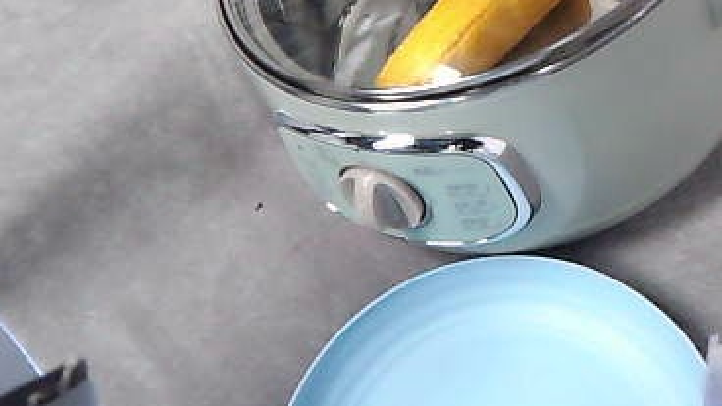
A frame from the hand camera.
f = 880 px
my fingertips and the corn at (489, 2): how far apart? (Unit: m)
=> about 0.316 m
